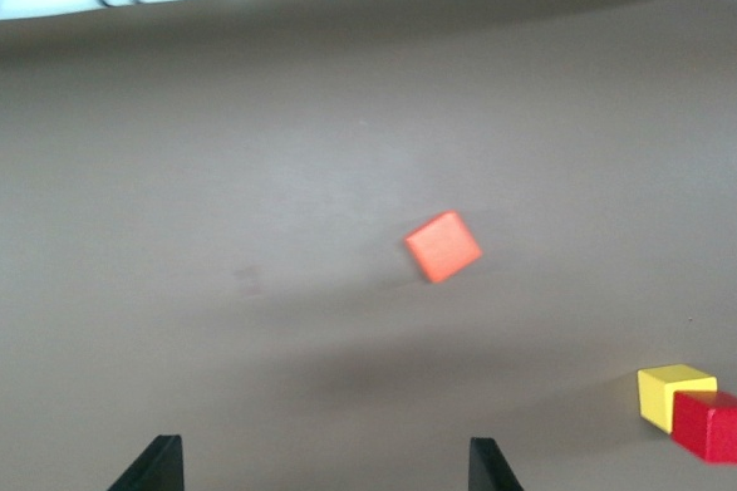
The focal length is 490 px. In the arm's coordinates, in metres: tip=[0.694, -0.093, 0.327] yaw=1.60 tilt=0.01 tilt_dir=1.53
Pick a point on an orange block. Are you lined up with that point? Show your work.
Orange block: at (442, 245)
Spot straight below the gripper: (343, 297)
Gap right in the picture: about 0.092 m
Gap up in the picture: about 0.053 m
Picture right, in the arm's axes = (cos(yaw), sin(yaw)) = (cos(1.60), sin(1.60)) = (-0.029, 1.000)
Picture up, in the arm's axes = (-sin(yaw), cos(yaw)) = (-1.000, -0.029)
Move = gap right * picture right + gap up * picture up = 0.092 * (-0.029, 1.000) + 0.053 * (-1.000, -0.029) = (-0.056, 0.090) m
Target = tip + move = (0.694, -0.093) + (-0.056, 0.090) = (0.638, -0.003) m
Distance to move = sqrt((-0.056)^2 + 0.090^2) = 0.106 m
Lined up (within 0.02 m)? 0.106 >= 0.02, so no
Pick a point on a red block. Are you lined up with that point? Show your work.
Red block: at (712, 422)
Spot straight below the gripper: (343, 297)
Gap right in the picture: about 0.310 m
Gap up in the picture: about -0.098 m
Picture right, in the arm's axes = (cos(yaw), sin(yaw)) = (cos(1.60), sin(1.60)) = (-0.029, 1.000)
Picture up, in the arm's axes = (-sin(yaw), cos(yaw)) = (-1.000, -0.029)
Move = gap right * picture right + gap up * picture up = 0.310 * (-0.029, 1.000) + (-0.098) * (-1.000, -0.029) = (0.089, 0.313) m
Target = tip + move = (0.694, -0.093) + (0.089, 0.313) = (0.783, 0.220) m
Distance to move = sqrt(0.089^2 + 0.313^2) = 0.325 m
Lined up (within 0.02 m)? 0.325 >= 0.02, so no
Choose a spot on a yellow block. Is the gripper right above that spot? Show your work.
Yellow block: at (659, 383)
Spot straight below the gripper: (343, 297)
Gap right in the picture: about 0.306 m
Gap up in the picture: about -0.086 m
Picture right, in the arm's axes = (cos(yaw), sin(yaw)) = (cos(1.60), sin(1.60)) = (-0.029, 1.000)
Picture up, in the arm's axes = (-sin(yaw), cos(yaw)) = (-1.000, -0.029)
Move = gap right * picture right + gap up * picture up = 0.306 * (-0.029, 1.000) + (-0.086) * (-1.000, -0.029) = (0.077, 0.308) m
Target = tip + move = (0.694, -0.093) + (0.077, 0.308) = (0.771, 0.215) m
Distance to move = sqrt(0.077^2 + 0.308^2) = 0.317 m
Lined up (within 0.02 m)? 0.317 >= 0.02, so no
